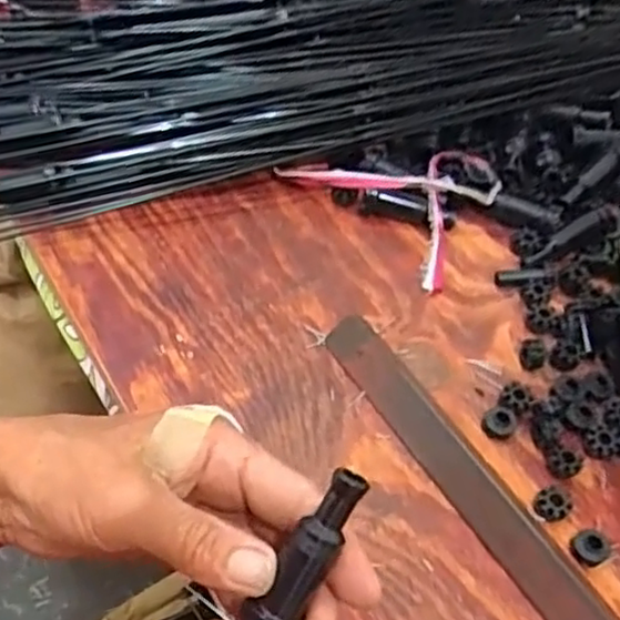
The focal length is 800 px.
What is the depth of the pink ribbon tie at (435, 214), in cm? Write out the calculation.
Opposite edges: (277, 171), (434, 294)
True size ≈ 13.9 cm
Apparent size = √((434 − 277)² + (294 − 171)²) = 199 px
Distance from the camera = focal length × true size / apparent size = 800 × 13.9 / 199 = 55.9 cm
